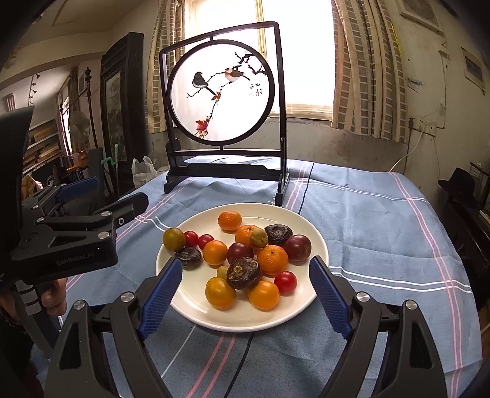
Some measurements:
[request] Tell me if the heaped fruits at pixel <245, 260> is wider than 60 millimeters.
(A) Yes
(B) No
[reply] (B)
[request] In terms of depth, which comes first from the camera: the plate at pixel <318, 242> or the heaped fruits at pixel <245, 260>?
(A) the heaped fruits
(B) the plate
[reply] (A)
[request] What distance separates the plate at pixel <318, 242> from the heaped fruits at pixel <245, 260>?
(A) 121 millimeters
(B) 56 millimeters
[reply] (A)
